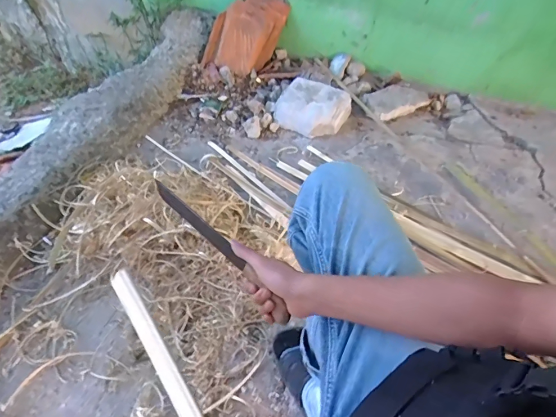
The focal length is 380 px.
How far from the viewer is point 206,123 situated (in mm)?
1421

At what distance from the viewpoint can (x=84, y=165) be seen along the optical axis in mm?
1152

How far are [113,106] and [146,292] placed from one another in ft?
2.481

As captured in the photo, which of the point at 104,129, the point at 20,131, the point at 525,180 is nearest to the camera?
the point at 525,180

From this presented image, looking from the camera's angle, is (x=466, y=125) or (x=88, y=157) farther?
(x=466, y=125)

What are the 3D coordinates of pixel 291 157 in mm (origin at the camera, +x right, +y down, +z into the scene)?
(45, -174, 1316)

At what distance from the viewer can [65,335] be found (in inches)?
34.03

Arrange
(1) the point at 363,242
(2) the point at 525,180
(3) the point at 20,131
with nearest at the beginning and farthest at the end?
1. (1) the point at 363,242
2. (2) the point at 525,180
3. (3) the point at 20,131

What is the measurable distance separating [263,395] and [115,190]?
66.8cm

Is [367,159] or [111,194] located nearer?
[111,194]

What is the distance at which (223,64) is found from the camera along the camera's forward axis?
1599 mm

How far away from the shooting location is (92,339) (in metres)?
0.872

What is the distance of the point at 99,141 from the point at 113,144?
1.85 inches

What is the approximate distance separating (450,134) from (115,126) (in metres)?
1.164

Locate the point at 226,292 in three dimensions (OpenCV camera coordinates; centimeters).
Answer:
(-12.2, 19.9, 90.9)

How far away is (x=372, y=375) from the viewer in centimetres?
46.2

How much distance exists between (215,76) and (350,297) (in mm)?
1322

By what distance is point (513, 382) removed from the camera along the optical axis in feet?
0.893

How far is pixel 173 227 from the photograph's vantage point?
96.6 cm

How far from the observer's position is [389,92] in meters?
1.433

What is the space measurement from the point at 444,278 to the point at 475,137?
3.408ft

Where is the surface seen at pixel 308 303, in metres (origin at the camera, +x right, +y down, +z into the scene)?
(0.040, 0.123, 0.499)

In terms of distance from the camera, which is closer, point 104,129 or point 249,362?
point 249,362
